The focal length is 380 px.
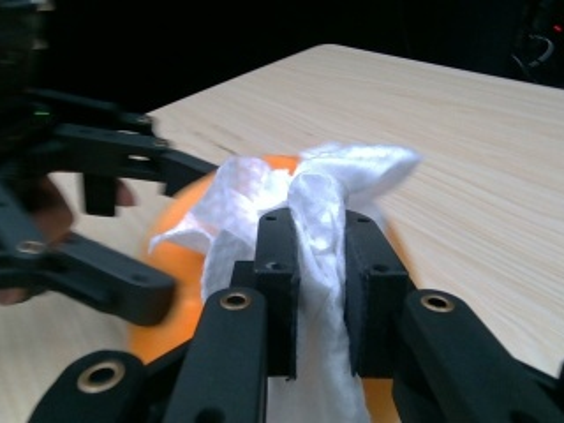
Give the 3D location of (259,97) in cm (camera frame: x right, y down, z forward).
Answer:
(-3.0, -15.6, 52.6)

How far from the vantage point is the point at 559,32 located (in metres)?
1.525

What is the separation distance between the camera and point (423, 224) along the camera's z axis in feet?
0.976

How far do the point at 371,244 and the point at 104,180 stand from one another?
6.23 inches

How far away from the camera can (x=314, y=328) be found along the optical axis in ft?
0.272

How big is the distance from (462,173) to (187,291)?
11.78 inches

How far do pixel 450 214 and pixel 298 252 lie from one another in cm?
25.0

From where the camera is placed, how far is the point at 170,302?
11.1 cm

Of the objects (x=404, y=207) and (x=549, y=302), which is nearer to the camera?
(x=549, y=302)

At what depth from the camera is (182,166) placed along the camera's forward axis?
0.174 meters

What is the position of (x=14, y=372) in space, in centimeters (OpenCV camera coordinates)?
(-16.7, 10.1, 23.4)

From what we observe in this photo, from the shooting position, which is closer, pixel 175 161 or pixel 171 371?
pixel 171 371

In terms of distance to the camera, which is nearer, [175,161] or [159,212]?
[175,161]

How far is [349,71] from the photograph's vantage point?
565 millimetres

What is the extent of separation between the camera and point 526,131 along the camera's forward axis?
38.6cm

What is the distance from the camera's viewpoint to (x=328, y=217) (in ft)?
0.305
